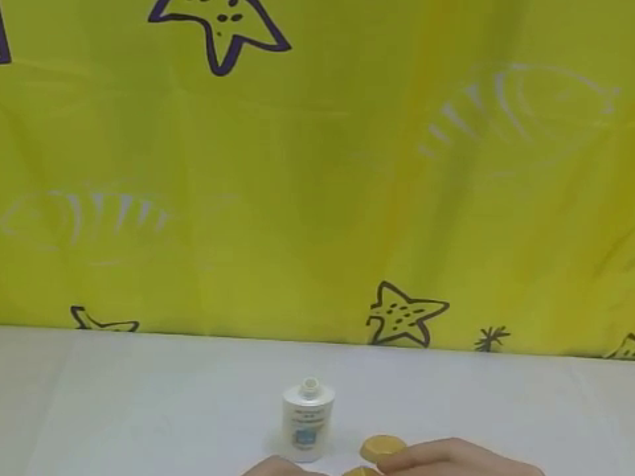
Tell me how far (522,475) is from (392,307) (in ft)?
1.000

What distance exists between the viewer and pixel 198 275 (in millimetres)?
619

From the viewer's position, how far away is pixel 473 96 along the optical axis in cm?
48.1

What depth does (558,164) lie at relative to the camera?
1.700ft

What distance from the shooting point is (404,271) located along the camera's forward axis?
0.613 m

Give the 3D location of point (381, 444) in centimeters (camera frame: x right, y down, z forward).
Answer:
(5.8, 20.7, 55.0)

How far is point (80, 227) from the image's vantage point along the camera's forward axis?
0.558 metres

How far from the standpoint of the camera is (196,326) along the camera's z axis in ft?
2.192

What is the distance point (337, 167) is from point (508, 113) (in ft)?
0.458

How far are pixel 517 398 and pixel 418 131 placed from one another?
0.334 metres

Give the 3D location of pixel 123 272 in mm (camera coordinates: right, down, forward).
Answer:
(-191, 38, 612)

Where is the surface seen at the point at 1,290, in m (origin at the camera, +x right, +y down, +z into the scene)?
(-0.322, 0.060, 0.633)

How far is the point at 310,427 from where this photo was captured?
51.2 centimetres

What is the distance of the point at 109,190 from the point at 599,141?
0.404m

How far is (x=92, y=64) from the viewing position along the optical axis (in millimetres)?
458

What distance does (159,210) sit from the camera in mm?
562
